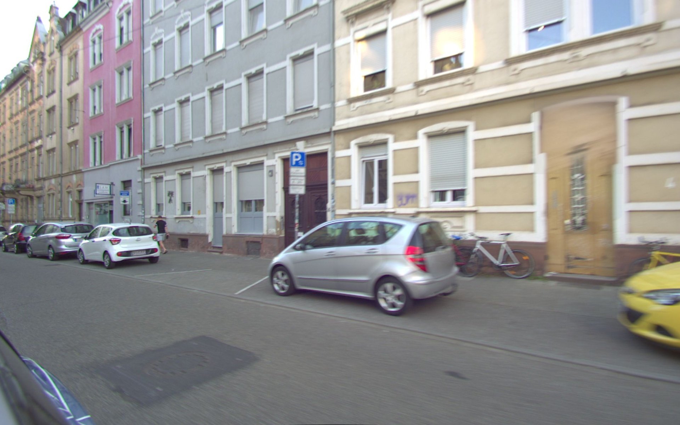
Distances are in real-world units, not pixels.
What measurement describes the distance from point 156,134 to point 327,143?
12.2 m

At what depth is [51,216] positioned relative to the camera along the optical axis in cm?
2916

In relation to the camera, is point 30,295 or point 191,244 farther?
point 191,244

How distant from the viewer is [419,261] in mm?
5466

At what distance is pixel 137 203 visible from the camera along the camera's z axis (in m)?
20.1

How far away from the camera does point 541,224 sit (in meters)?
8.29

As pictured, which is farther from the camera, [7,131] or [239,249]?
[7,131]

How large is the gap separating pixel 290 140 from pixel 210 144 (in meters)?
5.08

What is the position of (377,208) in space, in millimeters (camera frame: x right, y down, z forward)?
(1334, -85, 11163)

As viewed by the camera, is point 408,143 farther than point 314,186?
No

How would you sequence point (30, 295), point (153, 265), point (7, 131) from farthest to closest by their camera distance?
point (7, 131), point (153, 265), point (30, 295)

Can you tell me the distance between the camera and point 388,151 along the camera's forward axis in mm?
10705

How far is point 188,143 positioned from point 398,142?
1127 centimetres

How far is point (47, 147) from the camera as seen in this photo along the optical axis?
2994cm

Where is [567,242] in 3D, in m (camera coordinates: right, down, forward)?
(5.38, 0.71, 8.18)

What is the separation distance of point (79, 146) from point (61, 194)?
16.2 ft

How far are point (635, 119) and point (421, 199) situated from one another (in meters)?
4.88

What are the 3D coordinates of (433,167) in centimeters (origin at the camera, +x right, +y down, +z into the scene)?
(282, -122, 1009)

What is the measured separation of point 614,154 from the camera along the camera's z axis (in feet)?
25.3

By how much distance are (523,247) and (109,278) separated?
36.4ft

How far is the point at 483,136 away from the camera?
9.09m

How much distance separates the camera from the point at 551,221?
8.40 m

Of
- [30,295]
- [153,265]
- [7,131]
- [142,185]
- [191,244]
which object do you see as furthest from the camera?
[7,131]
